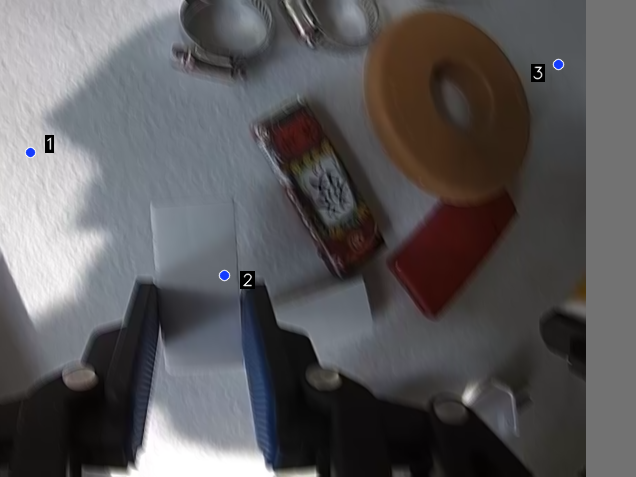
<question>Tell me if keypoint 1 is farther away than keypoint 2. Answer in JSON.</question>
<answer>{"result": true}</answer>
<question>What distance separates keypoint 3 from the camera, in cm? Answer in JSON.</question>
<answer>{"result_cm": 24.3}</answer>
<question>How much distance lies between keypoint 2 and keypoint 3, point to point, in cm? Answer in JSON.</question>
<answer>{"result_cm": 27.5}</answer>
